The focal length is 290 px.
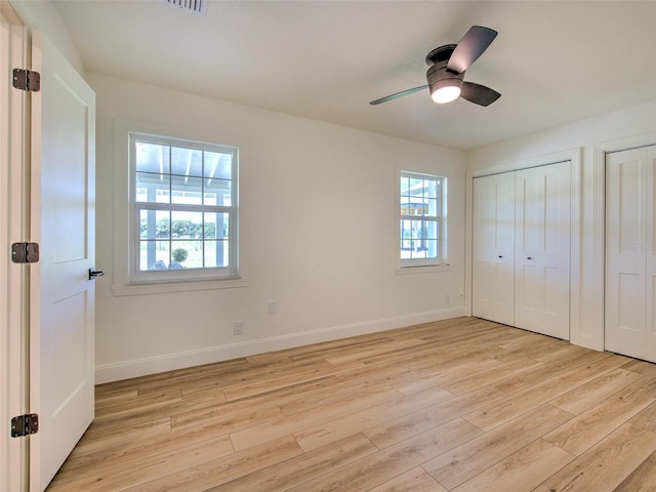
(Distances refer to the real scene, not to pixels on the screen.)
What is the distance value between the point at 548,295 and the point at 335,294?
8.62 ft

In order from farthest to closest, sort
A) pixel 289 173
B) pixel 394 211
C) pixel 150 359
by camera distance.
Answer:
pixel 394 211 > pixel 289 173 > pixel 150 359

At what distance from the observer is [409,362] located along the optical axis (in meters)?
2.80

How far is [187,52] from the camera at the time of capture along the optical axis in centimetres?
208

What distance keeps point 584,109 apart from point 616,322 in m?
2.22

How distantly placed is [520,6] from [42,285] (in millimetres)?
2871

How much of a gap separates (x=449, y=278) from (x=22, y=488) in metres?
4.44

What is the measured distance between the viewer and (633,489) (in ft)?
4.56

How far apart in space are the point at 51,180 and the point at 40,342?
0.76m

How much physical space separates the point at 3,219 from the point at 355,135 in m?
3.11

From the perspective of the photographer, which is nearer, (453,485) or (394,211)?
(453,485)

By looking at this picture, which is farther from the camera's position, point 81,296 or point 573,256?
point 573,256

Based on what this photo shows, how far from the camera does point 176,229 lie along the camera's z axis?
8.86 feet

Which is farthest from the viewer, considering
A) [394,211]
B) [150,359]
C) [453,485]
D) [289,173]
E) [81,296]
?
[394,211]

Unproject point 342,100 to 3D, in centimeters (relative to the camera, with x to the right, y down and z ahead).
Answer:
(14, -140, 279)

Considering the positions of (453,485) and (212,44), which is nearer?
(453,485)

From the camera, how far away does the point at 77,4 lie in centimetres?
166

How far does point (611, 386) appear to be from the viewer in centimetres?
234

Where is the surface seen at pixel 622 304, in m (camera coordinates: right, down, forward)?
(3.04, 0.61, 2.98)

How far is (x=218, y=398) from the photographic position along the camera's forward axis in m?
2.17

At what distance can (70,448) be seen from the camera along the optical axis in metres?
1.59

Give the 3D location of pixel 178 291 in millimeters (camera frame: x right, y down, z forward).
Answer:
(-1361, 416, 2643)

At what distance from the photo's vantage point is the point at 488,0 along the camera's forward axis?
1.59 m
